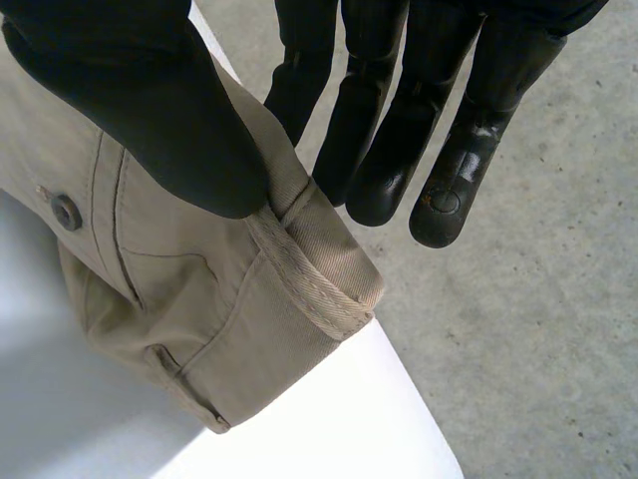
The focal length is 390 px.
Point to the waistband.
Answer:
(308,278)

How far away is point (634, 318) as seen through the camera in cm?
61.1

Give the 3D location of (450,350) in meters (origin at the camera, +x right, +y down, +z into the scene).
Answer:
(0.247, 0.210, 0.719)

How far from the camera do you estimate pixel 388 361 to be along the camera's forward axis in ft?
2.255

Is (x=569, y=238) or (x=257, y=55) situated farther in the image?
(x=257, y=55)

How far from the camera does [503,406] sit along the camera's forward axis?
2.257 feet

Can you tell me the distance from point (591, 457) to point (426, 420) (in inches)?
10.49

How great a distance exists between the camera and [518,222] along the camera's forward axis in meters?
0.668

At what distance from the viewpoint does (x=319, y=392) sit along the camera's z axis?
449 mm

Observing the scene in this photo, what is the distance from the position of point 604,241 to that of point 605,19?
349 millimetres

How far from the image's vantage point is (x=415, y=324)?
74.1 cm

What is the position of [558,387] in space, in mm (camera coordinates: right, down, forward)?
(410, 255, 655)

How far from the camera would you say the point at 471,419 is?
2.330 ft

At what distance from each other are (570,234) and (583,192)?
7.0cm

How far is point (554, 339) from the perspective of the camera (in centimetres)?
65.4

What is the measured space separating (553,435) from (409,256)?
15.16 inches

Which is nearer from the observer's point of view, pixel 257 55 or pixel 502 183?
pixel 502 183
